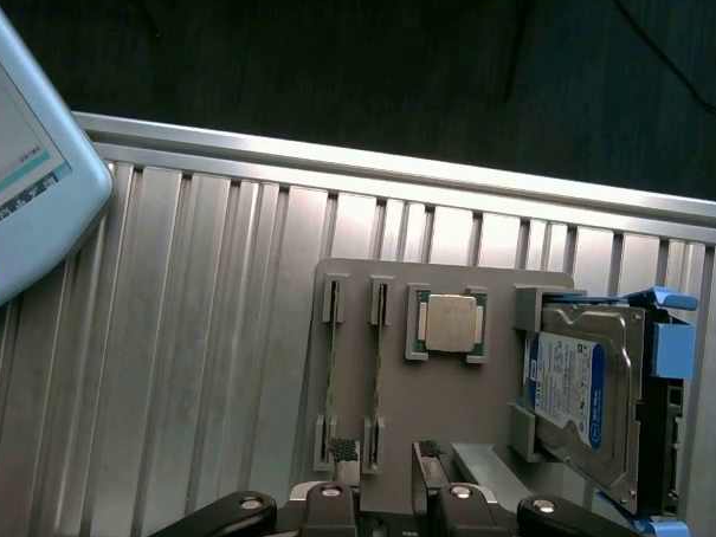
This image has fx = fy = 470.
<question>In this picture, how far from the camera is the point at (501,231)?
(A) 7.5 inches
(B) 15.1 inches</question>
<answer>(B)</answer>
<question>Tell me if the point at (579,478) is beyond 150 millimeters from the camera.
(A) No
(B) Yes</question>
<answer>(B)</answer>
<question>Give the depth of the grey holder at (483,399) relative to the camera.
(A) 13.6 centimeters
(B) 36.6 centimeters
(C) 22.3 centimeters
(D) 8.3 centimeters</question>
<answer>(B)</answer>
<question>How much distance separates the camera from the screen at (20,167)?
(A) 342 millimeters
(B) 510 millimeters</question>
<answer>(A)</answer>
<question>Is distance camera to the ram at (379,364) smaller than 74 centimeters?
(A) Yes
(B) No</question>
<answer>(A)</answer>
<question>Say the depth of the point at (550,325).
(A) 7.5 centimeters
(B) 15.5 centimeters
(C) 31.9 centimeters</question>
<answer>(C)</answer>
